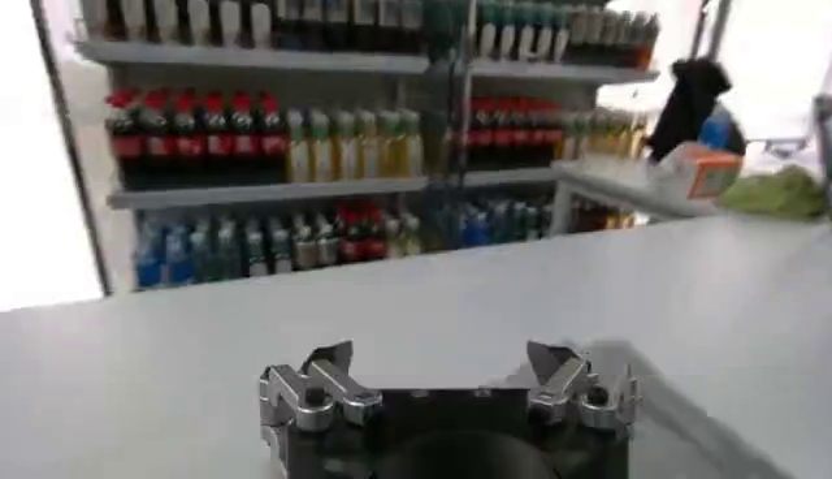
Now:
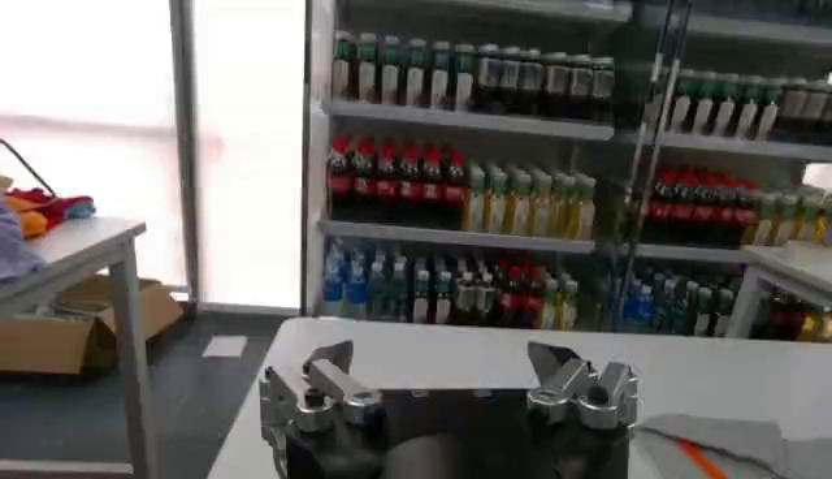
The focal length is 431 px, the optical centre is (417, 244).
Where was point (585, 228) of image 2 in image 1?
[416, 164]
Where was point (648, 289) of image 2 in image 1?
[482, 215]
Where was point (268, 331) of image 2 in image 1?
hidden
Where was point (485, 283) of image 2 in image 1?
[325, 235]
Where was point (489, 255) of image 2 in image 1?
[324, 206]
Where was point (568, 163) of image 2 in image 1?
[393, 99]
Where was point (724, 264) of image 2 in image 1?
[541, 182]
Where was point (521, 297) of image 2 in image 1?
[365, 243]
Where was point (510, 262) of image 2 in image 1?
[347, 209]
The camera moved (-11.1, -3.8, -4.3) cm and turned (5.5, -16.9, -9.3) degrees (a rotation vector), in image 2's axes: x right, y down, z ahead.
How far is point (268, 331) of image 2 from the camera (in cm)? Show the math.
Same point in image 1: hidden, so can't triangulate
Depth by eye ≈ 195.6 cm
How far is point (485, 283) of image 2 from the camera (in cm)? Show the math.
Same point in image 1: (325, 235)
Lens distortion: small
Corrected for the turn = (325, 235) rotated by (-5.5, 16.9, 9.3) degrees = (452, 272)
Shift in x = 452 − 485 = -33 px
Pixels from centre = 452 − 417 = 35 px
Depth = (focal length × move right − pixels from centre × move ahead) / shift = (431 × (-11.1) − 35 × (-4.3)) / (-33) = (-4784.1 − (-150.5)) / (-33) = -4633.6 / (-33) = 140.4 cm
